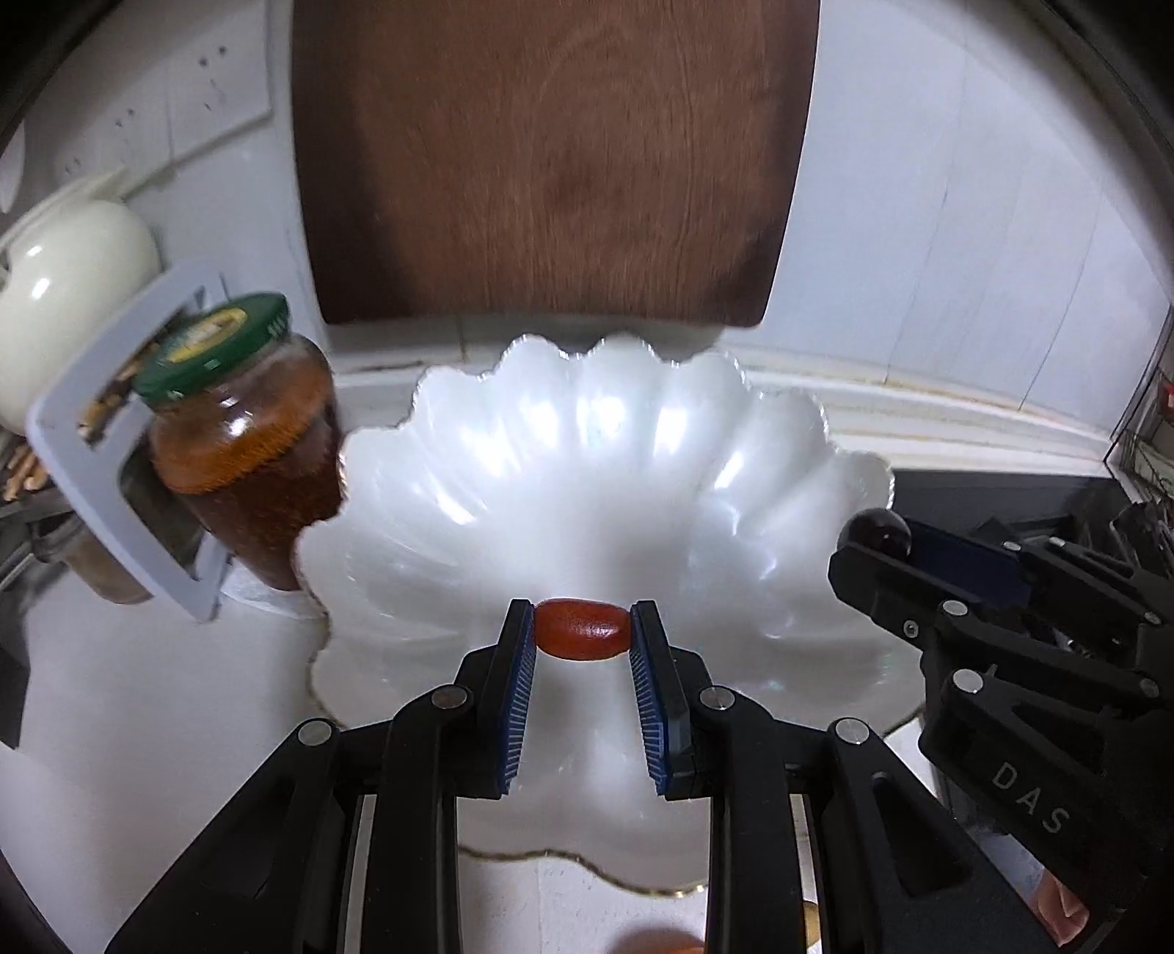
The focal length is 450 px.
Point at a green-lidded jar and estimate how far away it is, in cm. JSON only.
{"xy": [243, 434], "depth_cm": 14.5}
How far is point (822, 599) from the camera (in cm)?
21.0
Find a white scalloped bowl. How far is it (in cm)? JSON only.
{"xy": [588, 456], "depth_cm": 28.0}
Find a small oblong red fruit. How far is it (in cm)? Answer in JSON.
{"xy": [582, 630], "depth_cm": 11.8}
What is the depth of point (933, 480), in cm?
30.0
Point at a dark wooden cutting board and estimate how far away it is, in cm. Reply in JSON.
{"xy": [551, 162], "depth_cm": 17.6}
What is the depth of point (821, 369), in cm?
31.0
